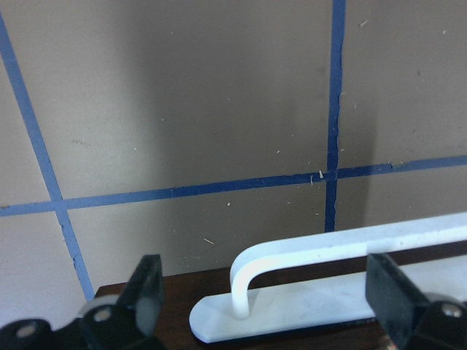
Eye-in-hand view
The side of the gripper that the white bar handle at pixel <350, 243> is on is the right.
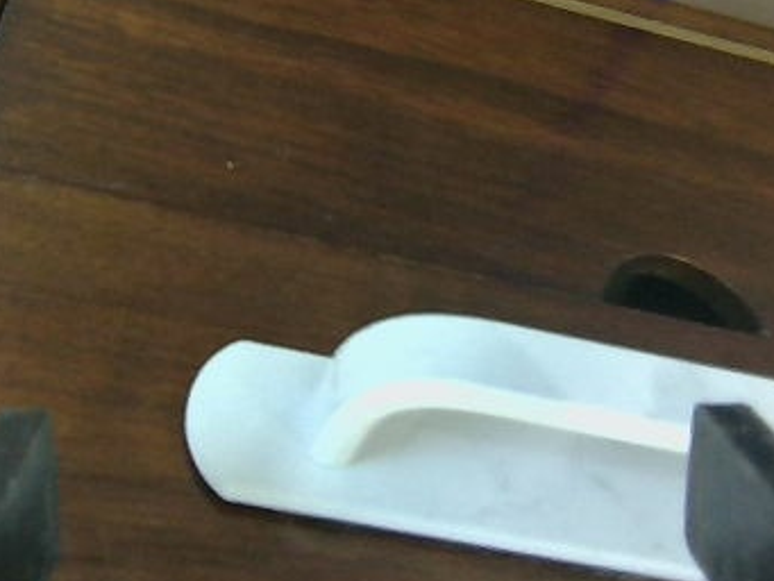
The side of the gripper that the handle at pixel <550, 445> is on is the right.
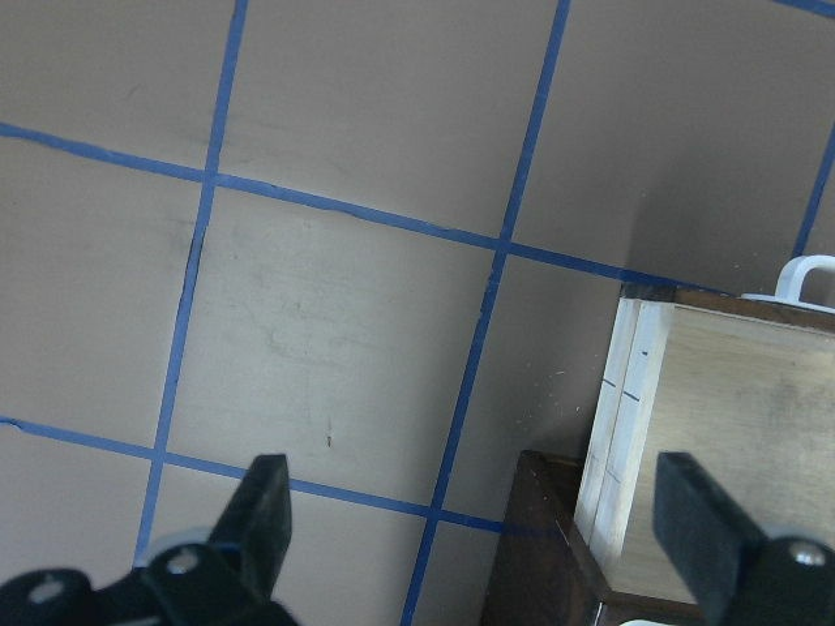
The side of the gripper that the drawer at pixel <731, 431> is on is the right.
